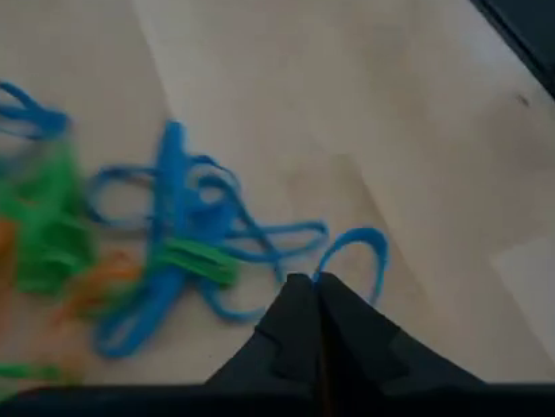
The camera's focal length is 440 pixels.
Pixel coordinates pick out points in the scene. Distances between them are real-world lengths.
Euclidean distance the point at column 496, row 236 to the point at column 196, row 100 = 0.179 m
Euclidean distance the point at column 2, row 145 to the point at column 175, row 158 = 0.087 m
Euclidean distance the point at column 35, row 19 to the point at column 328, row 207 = 0.206 m
